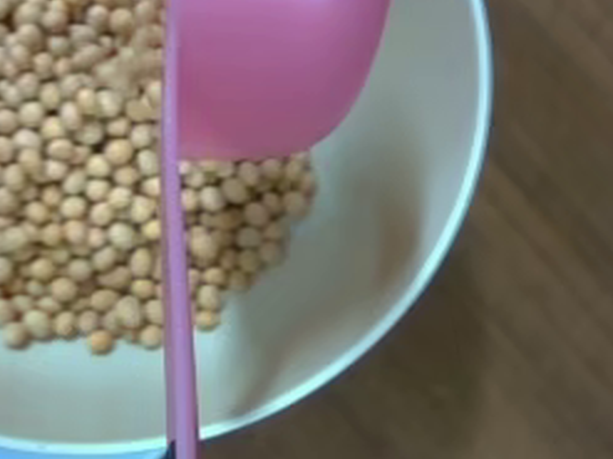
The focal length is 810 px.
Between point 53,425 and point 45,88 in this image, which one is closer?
point 53,425

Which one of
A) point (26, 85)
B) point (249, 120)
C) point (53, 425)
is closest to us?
point (249, 120)

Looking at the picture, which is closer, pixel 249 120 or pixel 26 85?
pixel 249 120

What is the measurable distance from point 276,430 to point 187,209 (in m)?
0.084

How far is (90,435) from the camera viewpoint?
5.83 inches

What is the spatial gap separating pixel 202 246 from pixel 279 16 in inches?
3.99

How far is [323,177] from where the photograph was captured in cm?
22.5

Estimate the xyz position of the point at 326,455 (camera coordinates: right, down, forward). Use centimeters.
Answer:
(0.6, 7.2, 25.6)

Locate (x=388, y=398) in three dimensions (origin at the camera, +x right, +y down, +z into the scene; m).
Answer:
(0.026, 0.055, 0.265)

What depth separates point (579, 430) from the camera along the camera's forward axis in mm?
278

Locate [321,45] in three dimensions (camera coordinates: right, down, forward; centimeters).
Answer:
(0.2, -2.7, 12.2)

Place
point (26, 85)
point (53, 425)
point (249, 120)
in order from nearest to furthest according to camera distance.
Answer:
point (249, 120) < point (53, 425) < point (26, 85)

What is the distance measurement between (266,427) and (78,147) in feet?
0.358

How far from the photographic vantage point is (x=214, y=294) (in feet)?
0.694

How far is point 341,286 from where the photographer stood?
0.627 feet

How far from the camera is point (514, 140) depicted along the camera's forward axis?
11.64 inches

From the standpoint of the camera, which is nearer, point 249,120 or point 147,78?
point 249,120

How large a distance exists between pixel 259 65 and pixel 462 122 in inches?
2.73

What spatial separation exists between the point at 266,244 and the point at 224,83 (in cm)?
9.8

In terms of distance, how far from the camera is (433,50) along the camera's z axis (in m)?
0.191

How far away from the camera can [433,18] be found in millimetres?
189

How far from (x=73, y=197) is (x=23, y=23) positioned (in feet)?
0.150

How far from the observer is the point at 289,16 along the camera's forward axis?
0.118m
